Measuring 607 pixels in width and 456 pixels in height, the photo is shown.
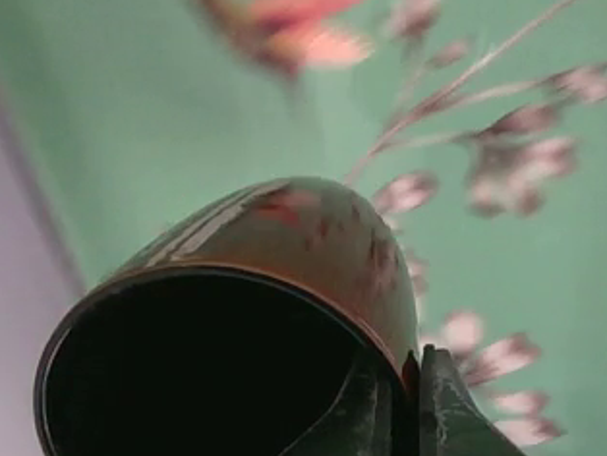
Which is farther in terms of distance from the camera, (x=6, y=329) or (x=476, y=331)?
(x=6, y=329)

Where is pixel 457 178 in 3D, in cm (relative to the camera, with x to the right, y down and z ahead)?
(5.2, -1.7, 25.4)

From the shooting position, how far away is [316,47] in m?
0.246

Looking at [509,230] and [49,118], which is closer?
[509,230]

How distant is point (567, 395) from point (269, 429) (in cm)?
16.7

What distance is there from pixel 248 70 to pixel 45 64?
2.90 inches

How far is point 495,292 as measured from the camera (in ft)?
0.893

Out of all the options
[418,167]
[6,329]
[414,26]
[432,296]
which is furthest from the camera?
[6,329]

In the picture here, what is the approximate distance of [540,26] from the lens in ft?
0.725

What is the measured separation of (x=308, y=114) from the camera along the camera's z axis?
259mm

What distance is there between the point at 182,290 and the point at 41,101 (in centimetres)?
15.2

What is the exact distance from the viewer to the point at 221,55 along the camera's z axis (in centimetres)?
25.8

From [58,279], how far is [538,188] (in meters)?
0.200

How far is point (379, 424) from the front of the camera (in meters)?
0.100

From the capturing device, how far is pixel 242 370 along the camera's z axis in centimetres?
17.0

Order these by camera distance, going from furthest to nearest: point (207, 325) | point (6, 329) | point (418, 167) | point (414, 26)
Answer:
point (6, 329), point (418, 167), point (414, 26), point (207, 325)

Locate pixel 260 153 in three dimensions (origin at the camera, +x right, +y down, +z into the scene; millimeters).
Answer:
(-14, -26, 272)

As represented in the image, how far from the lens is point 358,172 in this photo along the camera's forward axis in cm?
26.4

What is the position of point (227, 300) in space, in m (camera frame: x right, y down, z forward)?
(-0.016, 0.016, 0.171)

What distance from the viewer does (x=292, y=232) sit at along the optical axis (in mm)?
140

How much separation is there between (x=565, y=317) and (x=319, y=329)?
13.2cm

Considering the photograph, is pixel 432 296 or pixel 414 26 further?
pixel 432 296

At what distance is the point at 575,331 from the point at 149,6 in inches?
7.33
